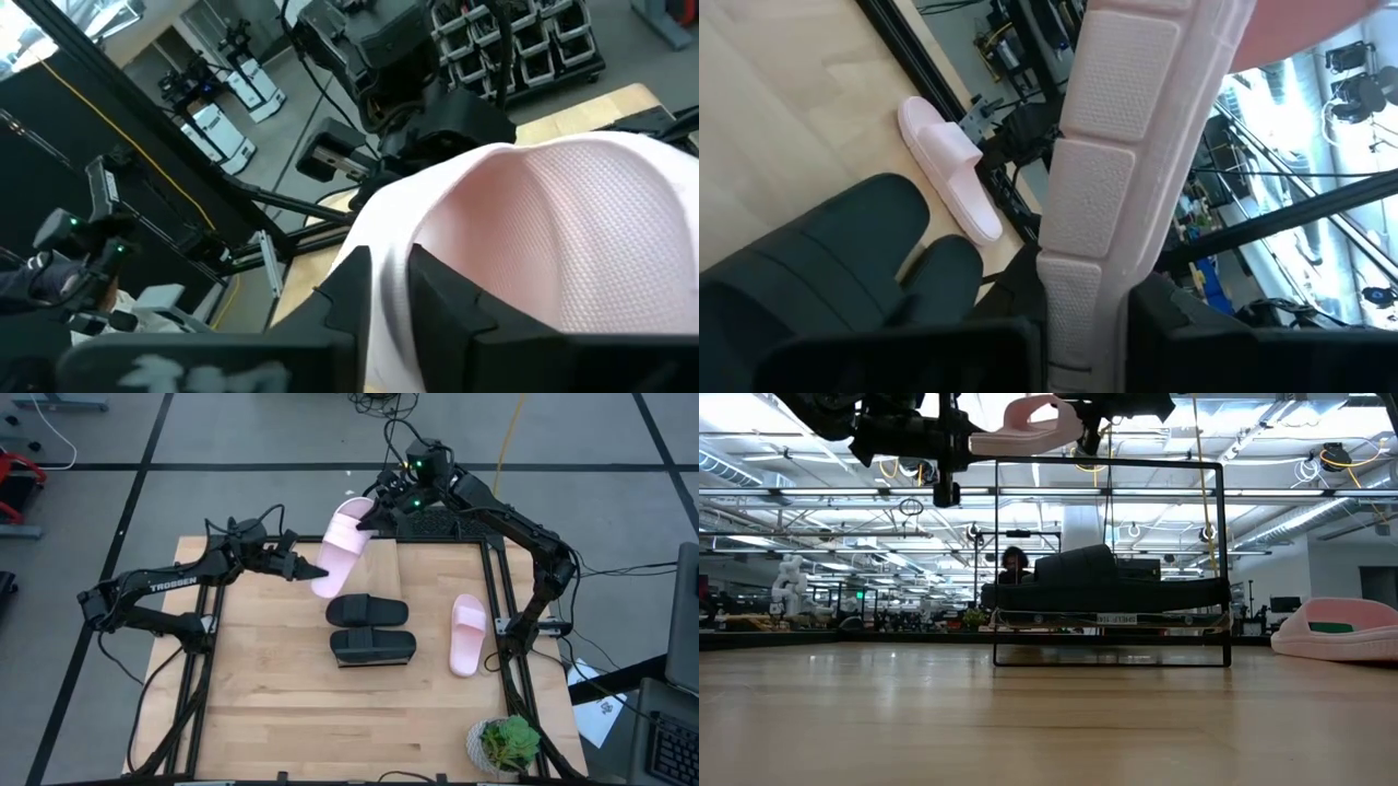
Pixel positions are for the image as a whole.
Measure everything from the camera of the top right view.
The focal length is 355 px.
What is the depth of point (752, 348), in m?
0.194
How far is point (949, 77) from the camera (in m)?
0.686
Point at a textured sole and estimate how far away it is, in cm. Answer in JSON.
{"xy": [1124, 164], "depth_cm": 7.4}
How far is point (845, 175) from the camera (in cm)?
32.9
